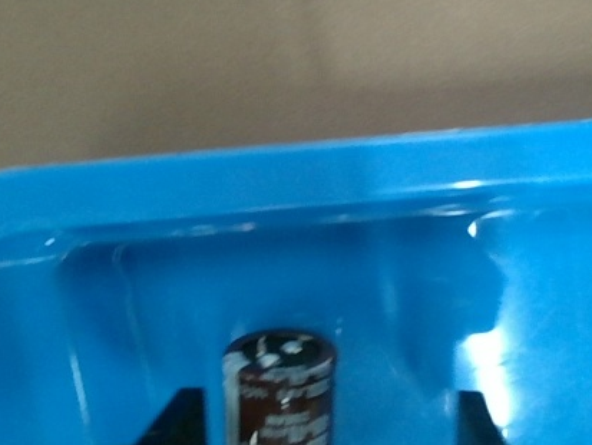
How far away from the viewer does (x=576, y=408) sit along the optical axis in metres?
0.160

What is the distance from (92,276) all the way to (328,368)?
72 millimetres

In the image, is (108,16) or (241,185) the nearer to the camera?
(241,185)

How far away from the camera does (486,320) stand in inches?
6.17

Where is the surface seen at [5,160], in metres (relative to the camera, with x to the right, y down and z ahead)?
(-0.080, -0.017, 0.164)

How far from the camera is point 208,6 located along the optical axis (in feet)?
0.491

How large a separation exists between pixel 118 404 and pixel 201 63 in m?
0.103

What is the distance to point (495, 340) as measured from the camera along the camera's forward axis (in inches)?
6.21

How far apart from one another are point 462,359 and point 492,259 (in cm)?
3.2

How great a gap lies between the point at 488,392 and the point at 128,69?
0.138 meters

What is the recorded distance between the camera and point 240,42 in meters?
0.151

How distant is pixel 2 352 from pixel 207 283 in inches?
2.13

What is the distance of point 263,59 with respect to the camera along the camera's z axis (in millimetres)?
151

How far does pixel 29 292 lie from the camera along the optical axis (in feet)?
0.508

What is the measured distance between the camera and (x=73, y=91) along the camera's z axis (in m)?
0.158

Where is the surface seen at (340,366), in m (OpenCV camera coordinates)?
(0.013, 0.043, 0.164)

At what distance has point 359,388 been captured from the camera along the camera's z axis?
0.165 meters

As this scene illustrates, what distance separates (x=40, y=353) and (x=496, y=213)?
5.22 inches

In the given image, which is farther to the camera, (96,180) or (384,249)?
(384,249)

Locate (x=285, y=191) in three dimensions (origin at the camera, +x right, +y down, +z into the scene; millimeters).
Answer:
(-2, -7, 124)
